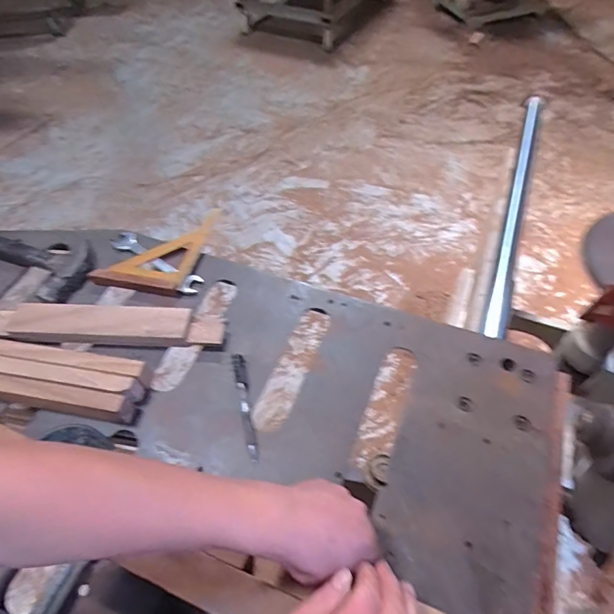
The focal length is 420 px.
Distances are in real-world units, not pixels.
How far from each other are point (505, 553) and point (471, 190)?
1.81 meters

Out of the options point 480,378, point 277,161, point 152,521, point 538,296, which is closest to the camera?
point 152,521

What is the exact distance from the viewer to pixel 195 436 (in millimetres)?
498

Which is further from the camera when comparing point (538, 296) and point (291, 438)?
point (538, 296)

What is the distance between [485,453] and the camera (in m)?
0.48

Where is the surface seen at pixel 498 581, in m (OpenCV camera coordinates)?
(0.186, 0.265, 0.411)

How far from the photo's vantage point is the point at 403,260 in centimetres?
171.6

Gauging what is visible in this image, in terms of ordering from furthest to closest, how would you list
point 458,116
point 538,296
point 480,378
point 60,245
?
point 458,116 → point 538,296 → point 60,245 → point 480,378

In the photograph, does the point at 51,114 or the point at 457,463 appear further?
the point at 51,114

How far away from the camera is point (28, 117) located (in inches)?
84.50

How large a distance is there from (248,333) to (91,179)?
1799 millimetres

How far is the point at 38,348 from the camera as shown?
53.1 centimetres

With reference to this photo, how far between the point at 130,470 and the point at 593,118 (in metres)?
2.71

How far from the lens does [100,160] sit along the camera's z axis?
81.04 inches

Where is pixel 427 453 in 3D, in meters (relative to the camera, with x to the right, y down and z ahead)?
(0.136, 0.166, 0.481)

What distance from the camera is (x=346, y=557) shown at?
34.2cm

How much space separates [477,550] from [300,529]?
21.7 centimetres

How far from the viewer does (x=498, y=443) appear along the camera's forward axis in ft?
1.59

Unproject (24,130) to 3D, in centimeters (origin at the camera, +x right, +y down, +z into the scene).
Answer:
(-147.7, -92.1, 221.7)

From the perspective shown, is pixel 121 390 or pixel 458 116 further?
pixel 458 116

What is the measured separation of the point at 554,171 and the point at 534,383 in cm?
195.0

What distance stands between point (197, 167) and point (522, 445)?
1.89 meters

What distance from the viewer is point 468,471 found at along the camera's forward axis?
0.47 meters
